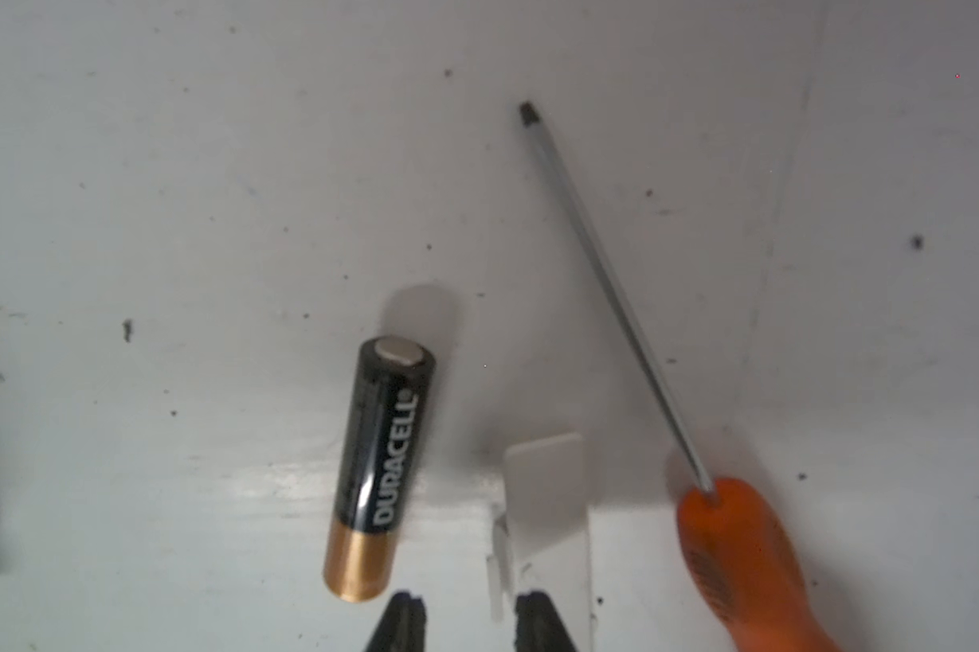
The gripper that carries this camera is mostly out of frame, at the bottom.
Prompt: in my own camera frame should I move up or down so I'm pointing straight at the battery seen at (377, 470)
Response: Up

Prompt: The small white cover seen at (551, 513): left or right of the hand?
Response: Right

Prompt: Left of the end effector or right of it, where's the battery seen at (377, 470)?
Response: Left

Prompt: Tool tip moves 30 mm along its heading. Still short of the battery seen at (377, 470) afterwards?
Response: No

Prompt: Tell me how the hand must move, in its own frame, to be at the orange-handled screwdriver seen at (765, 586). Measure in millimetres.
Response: Right by 54 mm; up by 5 mm; forward by 3 mm

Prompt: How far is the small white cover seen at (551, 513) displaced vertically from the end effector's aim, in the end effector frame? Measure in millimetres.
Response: Up by 1 mm

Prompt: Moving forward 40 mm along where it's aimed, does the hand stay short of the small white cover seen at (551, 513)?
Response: No

